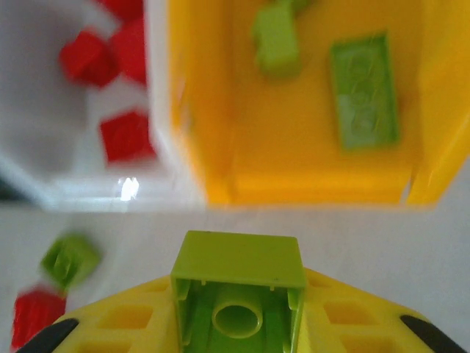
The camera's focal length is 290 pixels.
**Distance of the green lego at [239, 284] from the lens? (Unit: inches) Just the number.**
3.0

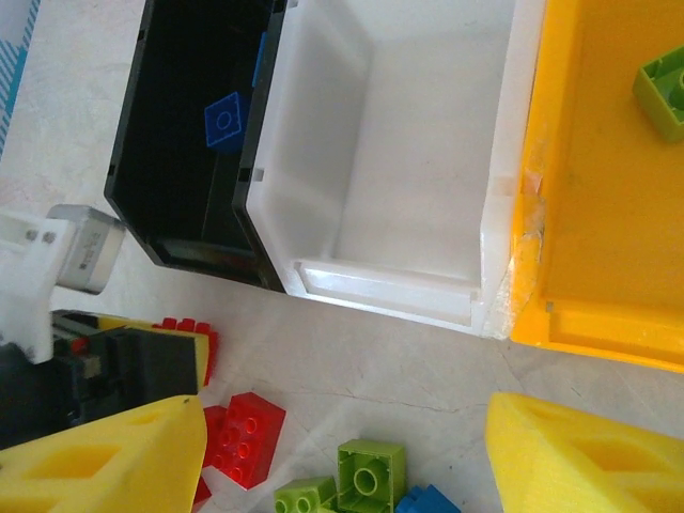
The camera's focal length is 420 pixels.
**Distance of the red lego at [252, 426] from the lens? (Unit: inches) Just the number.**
10.1

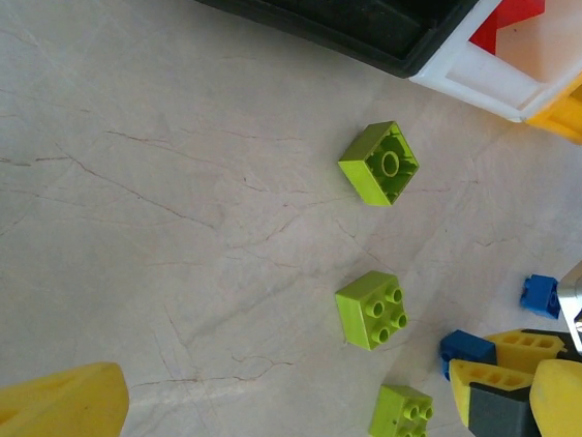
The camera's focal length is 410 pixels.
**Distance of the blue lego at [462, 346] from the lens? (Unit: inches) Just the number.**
11.2

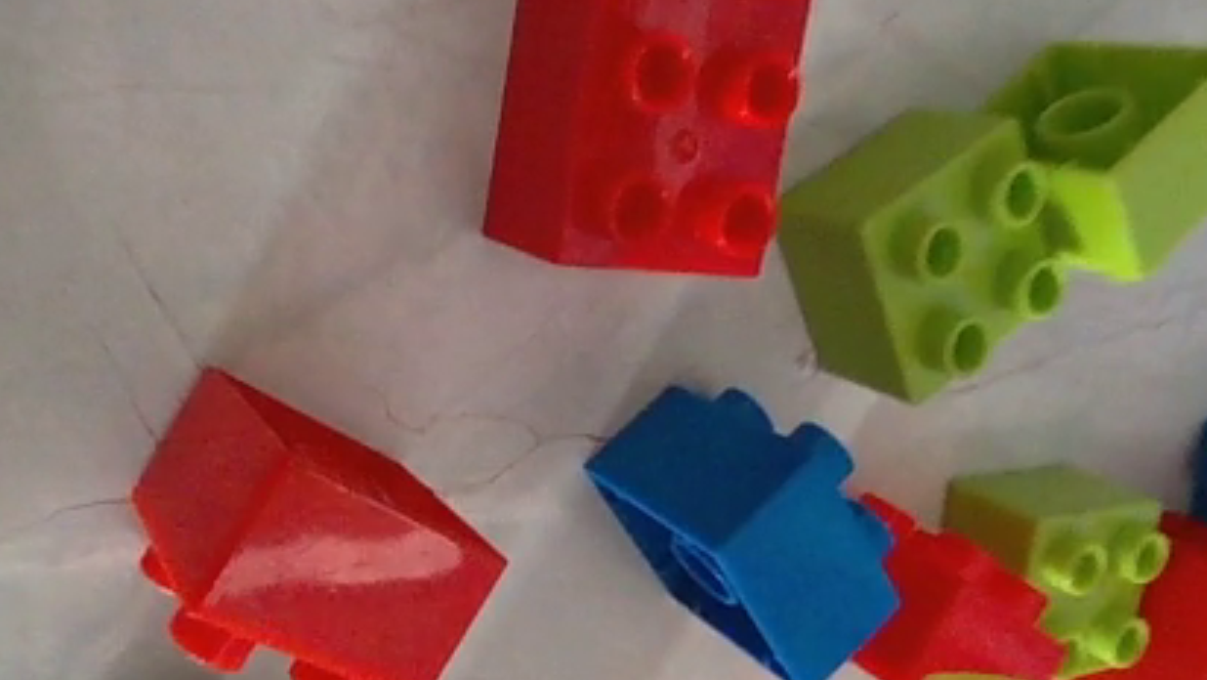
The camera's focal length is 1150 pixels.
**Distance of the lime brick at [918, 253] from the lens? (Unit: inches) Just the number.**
6.1

